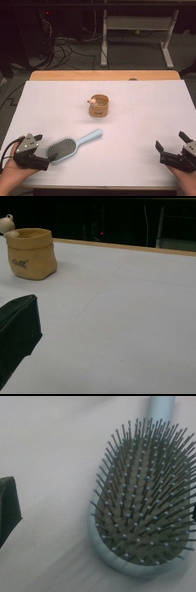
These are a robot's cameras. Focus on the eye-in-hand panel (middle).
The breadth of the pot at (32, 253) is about 78 millimeters.
